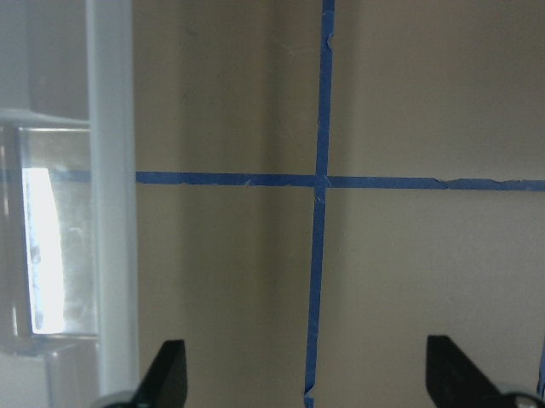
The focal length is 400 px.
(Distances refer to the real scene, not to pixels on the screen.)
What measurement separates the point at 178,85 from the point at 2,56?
0.429 ft

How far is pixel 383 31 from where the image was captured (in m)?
0.323

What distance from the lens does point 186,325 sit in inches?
13.73

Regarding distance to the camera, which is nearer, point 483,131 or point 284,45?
point 284,45

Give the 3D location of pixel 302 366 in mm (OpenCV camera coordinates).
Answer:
(26, 151, 368)

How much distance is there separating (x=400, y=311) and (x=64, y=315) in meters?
0.297

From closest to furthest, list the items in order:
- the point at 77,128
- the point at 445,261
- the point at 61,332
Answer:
1. the point at 77,128
2. the point at 61,332
3. the point at 445,261

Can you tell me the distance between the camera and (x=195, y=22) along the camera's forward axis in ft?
1.007

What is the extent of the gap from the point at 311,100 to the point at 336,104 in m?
0.022

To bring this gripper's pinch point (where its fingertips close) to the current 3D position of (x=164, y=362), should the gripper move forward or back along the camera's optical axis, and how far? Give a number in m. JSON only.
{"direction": "back", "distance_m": 0.033}

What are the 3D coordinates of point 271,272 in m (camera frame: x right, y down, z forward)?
(-0.003, 0.060, 0.349)

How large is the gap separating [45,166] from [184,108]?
119 millimetres

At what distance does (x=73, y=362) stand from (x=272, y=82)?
0.294m

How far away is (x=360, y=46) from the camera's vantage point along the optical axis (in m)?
0.324

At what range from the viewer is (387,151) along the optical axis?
0.341 metres

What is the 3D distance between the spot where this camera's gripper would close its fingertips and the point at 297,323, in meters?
0.206

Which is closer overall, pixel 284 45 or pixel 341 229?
pixel 284 45

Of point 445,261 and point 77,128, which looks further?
point 445,261

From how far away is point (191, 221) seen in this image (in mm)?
333

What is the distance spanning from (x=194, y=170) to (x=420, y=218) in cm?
20.2

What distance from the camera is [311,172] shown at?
33.7 cm

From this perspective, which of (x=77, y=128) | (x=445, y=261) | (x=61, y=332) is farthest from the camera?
(x=445, y=261)

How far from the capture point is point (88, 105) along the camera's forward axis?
1.013ft

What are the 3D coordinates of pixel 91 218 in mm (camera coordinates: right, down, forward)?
(-149, 11, 324)

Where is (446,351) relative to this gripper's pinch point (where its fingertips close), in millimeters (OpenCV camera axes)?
(45, -9, -30)

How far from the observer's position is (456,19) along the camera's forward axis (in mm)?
328

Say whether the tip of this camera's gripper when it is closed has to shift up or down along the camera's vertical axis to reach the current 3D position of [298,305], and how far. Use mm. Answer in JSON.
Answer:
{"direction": "down", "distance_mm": 34}
